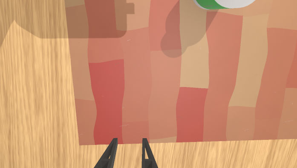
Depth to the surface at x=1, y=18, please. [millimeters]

312 millimeters

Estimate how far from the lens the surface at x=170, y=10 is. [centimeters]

31.9 centimeters

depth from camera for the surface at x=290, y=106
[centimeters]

37.2 centimeters

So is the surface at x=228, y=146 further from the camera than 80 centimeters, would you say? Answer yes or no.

no

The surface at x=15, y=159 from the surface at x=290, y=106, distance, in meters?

0.455 meters

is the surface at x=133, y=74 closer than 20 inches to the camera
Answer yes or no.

yes

